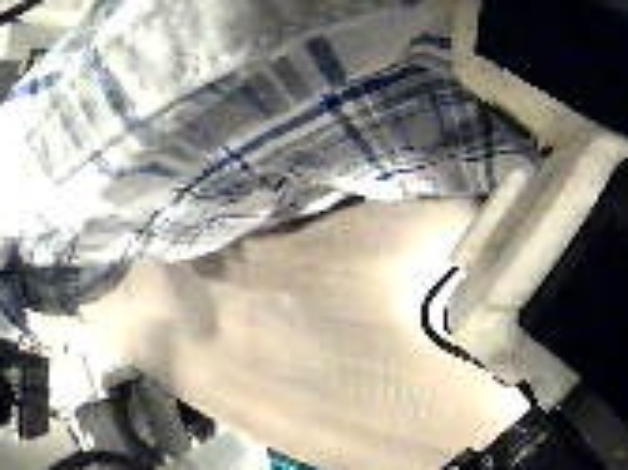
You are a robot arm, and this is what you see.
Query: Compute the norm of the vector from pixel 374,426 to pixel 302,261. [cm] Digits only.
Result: 17.2
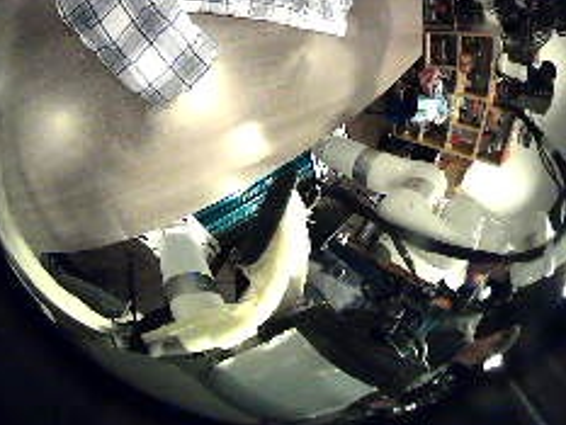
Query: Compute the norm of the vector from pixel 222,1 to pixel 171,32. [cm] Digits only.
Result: 7.7
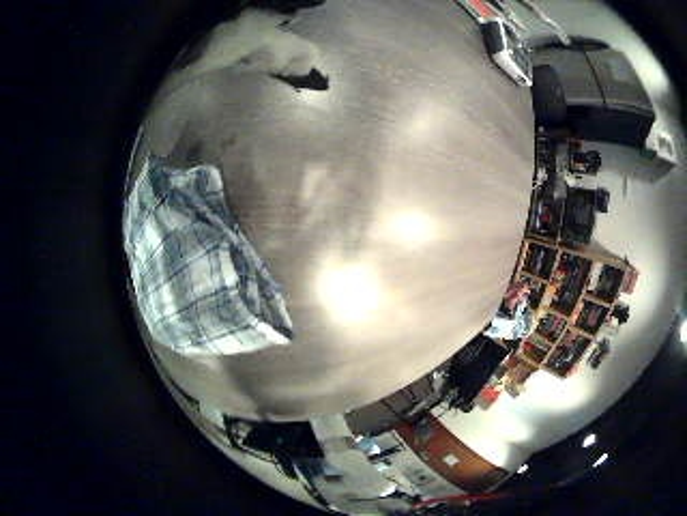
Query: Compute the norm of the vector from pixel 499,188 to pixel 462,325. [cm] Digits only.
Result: 30.8
